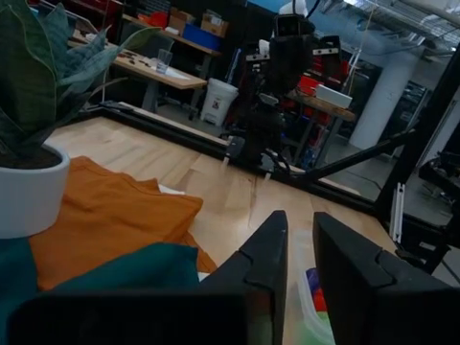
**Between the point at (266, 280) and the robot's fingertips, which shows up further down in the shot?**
The point at (266, 280).

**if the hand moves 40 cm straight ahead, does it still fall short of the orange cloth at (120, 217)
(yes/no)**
No.

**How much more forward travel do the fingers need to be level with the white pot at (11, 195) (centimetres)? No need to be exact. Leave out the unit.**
17

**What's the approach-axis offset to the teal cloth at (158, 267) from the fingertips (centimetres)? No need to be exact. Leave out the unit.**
17

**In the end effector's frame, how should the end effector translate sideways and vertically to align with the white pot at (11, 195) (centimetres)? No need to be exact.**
26 left, 6 down

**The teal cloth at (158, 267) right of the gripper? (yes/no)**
No.

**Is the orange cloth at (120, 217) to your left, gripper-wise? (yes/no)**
Yes.

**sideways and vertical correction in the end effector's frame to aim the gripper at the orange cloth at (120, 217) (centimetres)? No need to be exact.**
20 left, 12 down

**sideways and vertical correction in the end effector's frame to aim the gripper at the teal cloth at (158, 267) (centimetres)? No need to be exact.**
13 left, 14 down

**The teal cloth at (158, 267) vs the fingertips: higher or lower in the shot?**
Lower.

